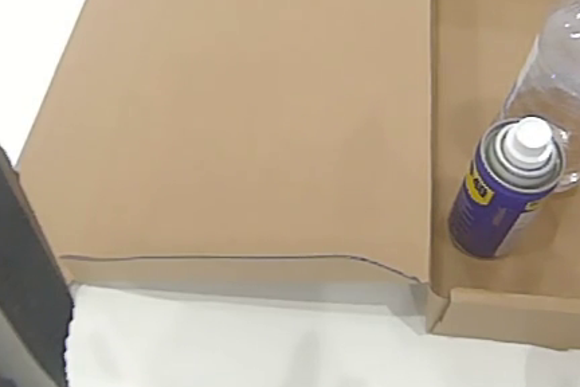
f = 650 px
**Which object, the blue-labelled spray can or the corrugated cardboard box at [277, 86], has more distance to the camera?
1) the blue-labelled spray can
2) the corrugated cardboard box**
2

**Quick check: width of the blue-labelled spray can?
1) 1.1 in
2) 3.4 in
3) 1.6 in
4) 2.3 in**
3

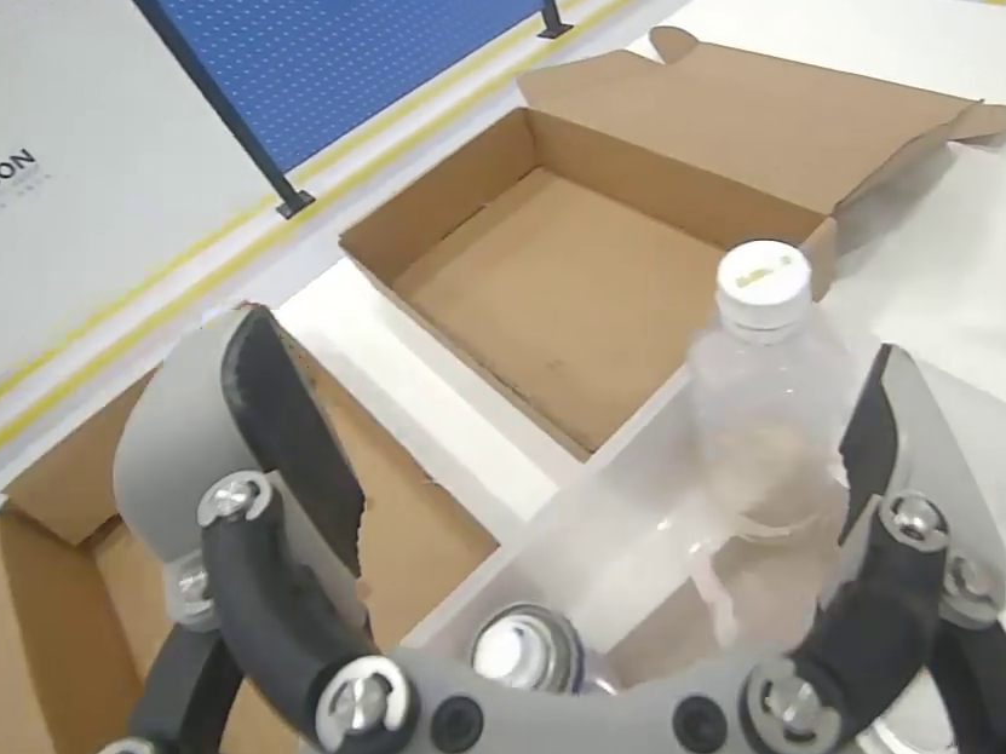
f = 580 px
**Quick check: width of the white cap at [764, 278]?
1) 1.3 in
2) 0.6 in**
1

